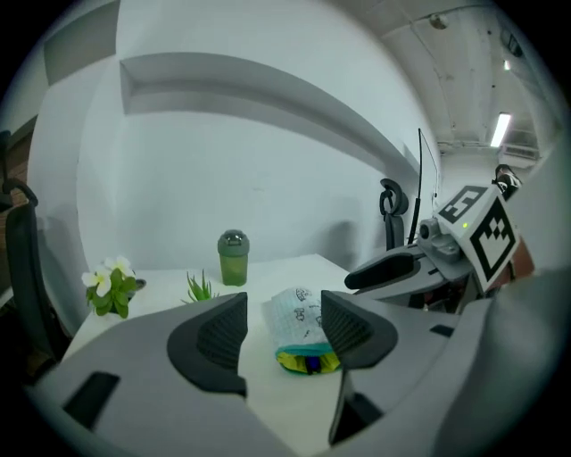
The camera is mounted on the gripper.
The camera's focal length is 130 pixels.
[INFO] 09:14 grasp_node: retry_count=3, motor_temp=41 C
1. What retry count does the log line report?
The log line reports a retry count of 3.
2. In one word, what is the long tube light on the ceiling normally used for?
Lighting
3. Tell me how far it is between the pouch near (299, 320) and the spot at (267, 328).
around 0.081 m
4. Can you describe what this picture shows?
A gripper's dark-tipped fingers reach over a white table holding plants, a green container and a soft patterned item, with a second gripper bearing black-and-white markers at the right.
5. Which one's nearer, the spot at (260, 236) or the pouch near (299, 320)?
the pouch near (299, 320)
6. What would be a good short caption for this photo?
Gripper over a white table
